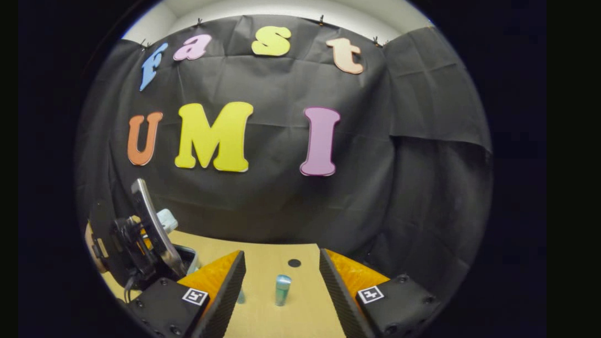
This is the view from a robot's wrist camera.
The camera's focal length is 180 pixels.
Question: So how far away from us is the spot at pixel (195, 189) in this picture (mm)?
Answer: 710 mm

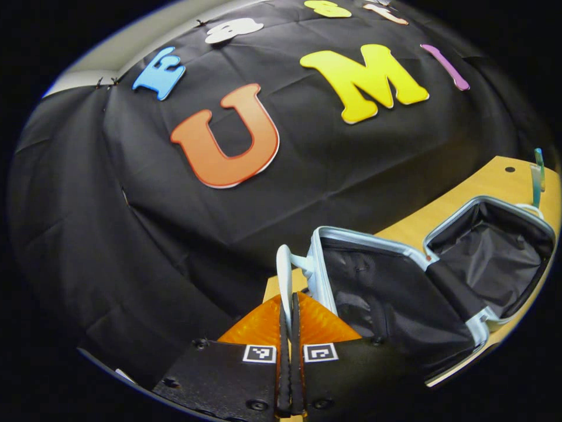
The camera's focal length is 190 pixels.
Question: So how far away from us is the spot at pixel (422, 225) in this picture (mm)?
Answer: 376 mm

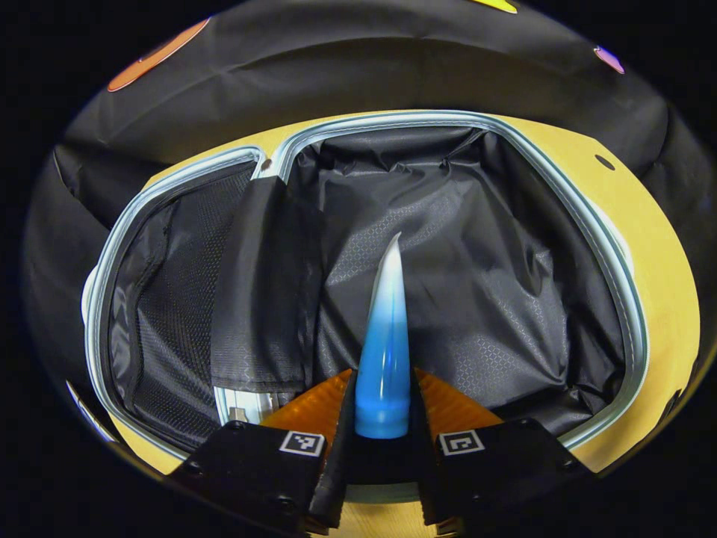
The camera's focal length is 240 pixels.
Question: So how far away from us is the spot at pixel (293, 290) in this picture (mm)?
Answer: 129 mm

